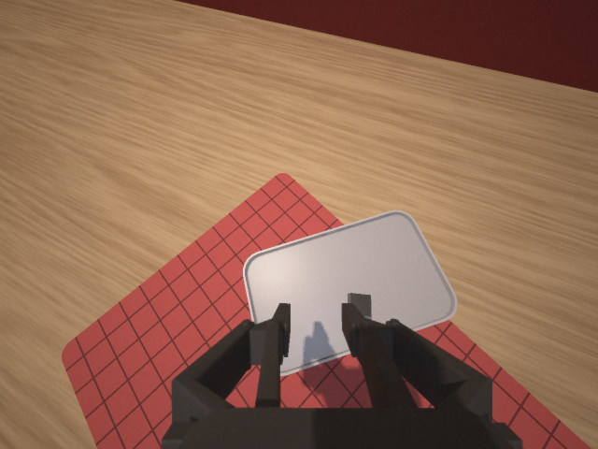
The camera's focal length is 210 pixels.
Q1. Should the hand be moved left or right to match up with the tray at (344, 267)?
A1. right

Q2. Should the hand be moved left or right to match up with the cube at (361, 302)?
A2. right

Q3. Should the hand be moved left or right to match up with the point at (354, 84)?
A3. right

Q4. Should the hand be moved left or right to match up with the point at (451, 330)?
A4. right

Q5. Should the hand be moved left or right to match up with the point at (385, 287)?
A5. right

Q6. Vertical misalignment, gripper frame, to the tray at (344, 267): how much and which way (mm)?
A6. 8 millimetres up

